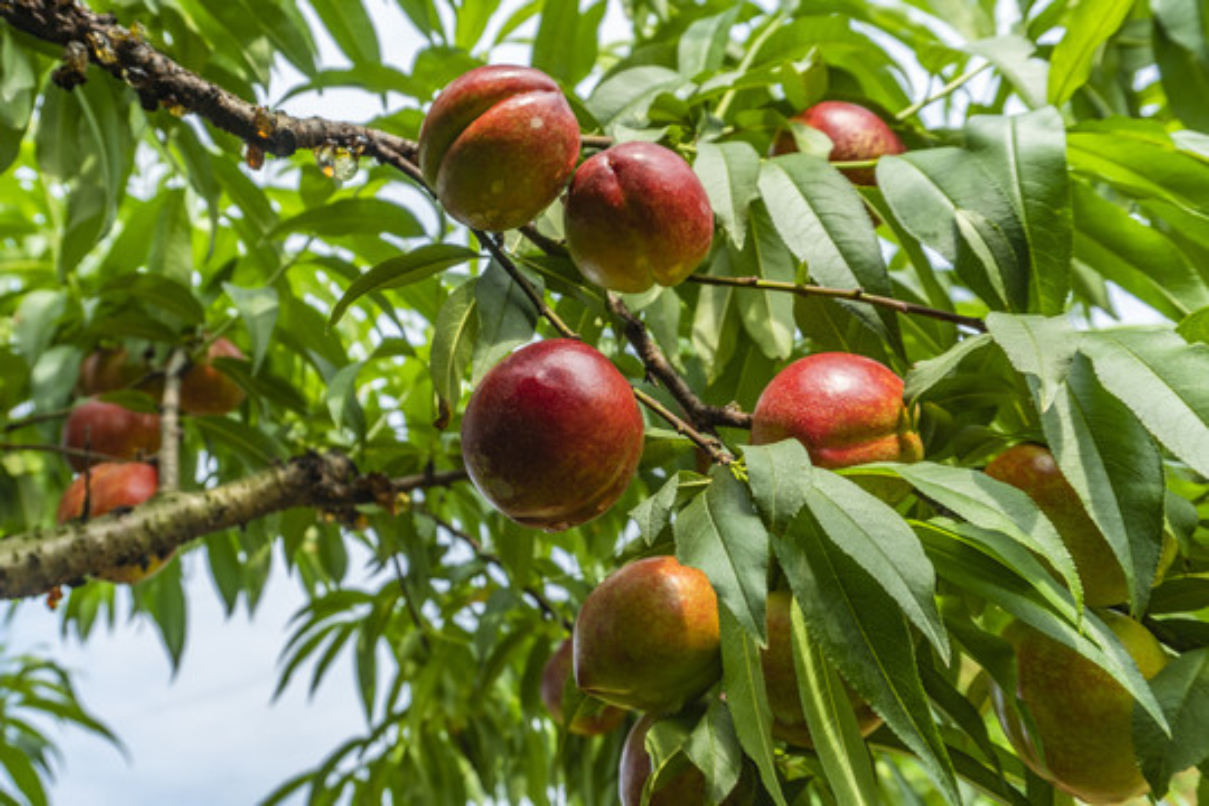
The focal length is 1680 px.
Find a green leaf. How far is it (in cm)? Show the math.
Pixel: (1111, 473)
Opposite edges: (1075, 359), (1145, 610)
Size in pixels = sqrt((1145 - 1075)^2 + (610 - 359)^2) = 261 px
Real size ≈ 8.4 cm
Depth = focal length * real size / size in pixels = 1680 * 8.4 / 261 = 54.1 cm
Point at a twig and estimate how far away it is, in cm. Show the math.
Pixel: (847, 296)
Opposite edges: (692, 276), (986, 323)
Size in pixels = sqrt((986 - 692)^2 + (323 - 276)^2) = 298 px
Real size ≈ 10.6 cm
Depth = focal length * real size / size in pixels = 1680 * 10.6 / 298 = 59.8 cm
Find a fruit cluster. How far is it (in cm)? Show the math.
Pixel: (130, 437)
Opposite edges: (97, 574), (218, 339)
Size in pixels = sqrt((218 - 97)^2 + (574 - 339)^2) = 264 px
Real size ≈ 15.2 cm
Depth = focal length * real size / size in pixels = 1680 * 15.2 / 264 = 96.7 cm
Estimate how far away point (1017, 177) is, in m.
0.615
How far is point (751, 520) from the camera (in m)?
0.529
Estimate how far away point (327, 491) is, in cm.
86.2
